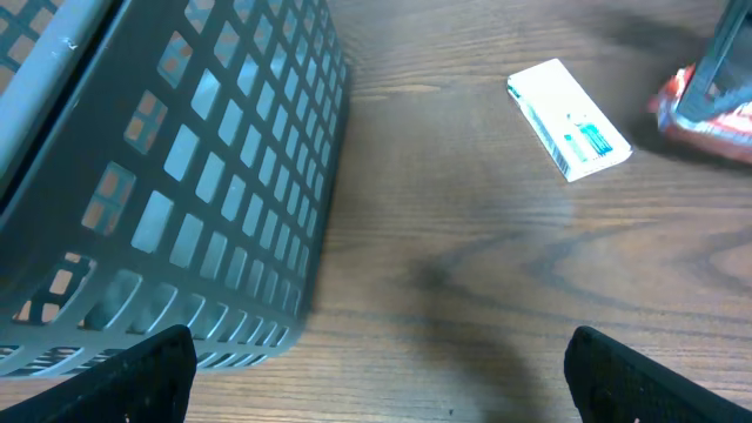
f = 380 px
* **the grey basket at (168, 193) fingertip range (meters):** 0.119
